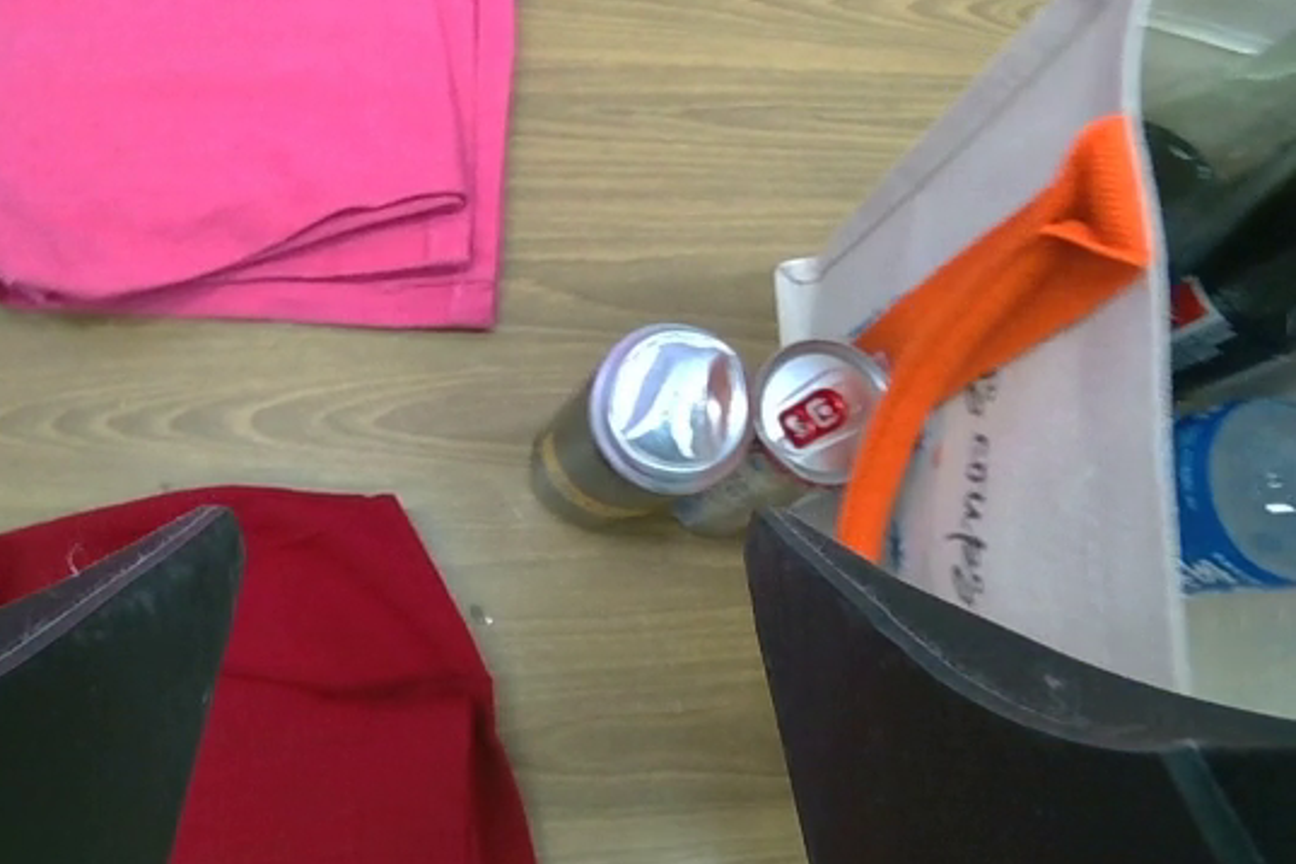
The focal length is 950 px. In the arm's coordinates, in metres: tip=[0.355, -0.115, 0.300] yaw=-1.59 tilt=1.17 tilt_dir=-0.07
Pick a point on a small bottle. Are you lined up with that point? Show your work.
Small bottle: pixel (1234, 450)
Spot straight below the gripper: (440, 634)
Offset right in the picture: about 0.246 m
Offset up in the picture: about 0.050 m
Picture right, in the arm's axes = (cos(yaw), sin(yaw)) = (cos(-1.59), sin(-1.59)) = (-0.019, -1.000)
Picture up, in the arm's axes = (-sin(yaw), cos(yaw)) = (1.000, -0.019)
Move = offset right * picture right + offset up * picture up = 0.246 * (-0.019, -1.000) + 0.050 * (1.000, -0.019) = (0.045, -0.247) m
New position = tip + move = (0.355, -0.115) + (0.045, -0.247) = (0.400, -0.362) m
Distance to move = sqrt(0.045^2 + (-0.247)^2) = 0.251 m
Lined up (within 0.02 m)? 0.251 >= 0.02, so no
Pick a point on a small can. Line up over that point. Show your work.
Small can: pixel (650, 435)
Spot straight below the gripper: (440, 634)
Offset right in the picture: about 0.060 m
Offset up in the picture: about 0.054 m
Picture right, in the arm's axes = (cos(yaw), sin(yaw)) = (cos(-1.59), sin(-1.59)) = (-0.019, -1.000)
Picture up, in the arm's axes = (-sin(yaw), cos(yaw)) = (1.000, -0.019)
Move = offset right * picture right + offset up * picture up = 0.060 * (-0.019, -1.000) + 0.054 * (1.000, -0.019) = (0.053, -0.061) m
New position = tip + move = (0.355, -0.115) + (0.053, -0.061) = (0.408, -0.176) m
Distance to move = sqrt(0.053^2 + (-0.061)^2) = 0.081 m
Lined up before the move (within 0.02 m)? 0.081 >= 0.02, so no
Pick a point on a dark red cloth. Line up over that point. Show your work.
Dark red cloth: pixel (355, 845)
Spot straight below the gripper: (440, 634)
Offset right in the picture: about -0.029 m
Offset up in the picture: about -0.079 m
Picture right, in the arm's axes = (cos(yaw), sin(yaw)) = (cos(-1.59), sin(-1.59)) = (-0.019, -1.000)
Picture up, in the arm's axes = (-sin(yaw), cos(yaw)) = (1.000, -0.019)
Move = offset right * picture right + offset up * picture up = -0.029 * (-0.019, -1.000) + (-0.079) * (1.000, -0.019) = (-0.078, 0.031) m
New position = tip + move = (0.355, -0.115) + (-0.078, 0.031) = (0.277, -0.084) m
Distance to move = sqrt((-0.078)^2 + 0.031^2) = 0.084 m
Lined up before the move (within 0.02 m)? 0.084 >= 0.02, so no
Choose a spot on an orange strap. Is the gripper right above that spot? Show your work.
Orange strap: pixel (1072, 249)
Spot straight below the gripper: (440, 634)
Offset right in the picture: about 0.144 m
Offset up in the picture: about 0.078 m
Picture right, in the arm's axes = (cos(yaw), sin(yaw)) = (cos(-1.59), sin(-1.59)) = (-0.019, -1.000)
Picture up, in the arm's axes = (-sin(yaw), cos(yaw)) = (1.000, -0.019)
Move = offset right * picture right + offset up * picture up = 0.144 * (-0.019, -1.000) + 0.078 * (1.000, -0.019) = (0.075, -0.145) m
New position = tip + move = (0.355, -0.115) + (0.075, -0.145) = (0.430, -0.260) m
Distance to move = sqrt(0.075^2 + (-0.145)^2) = 0.163 m
Lined up (within 0.02 m)? 0.163 >= 0.02, so no
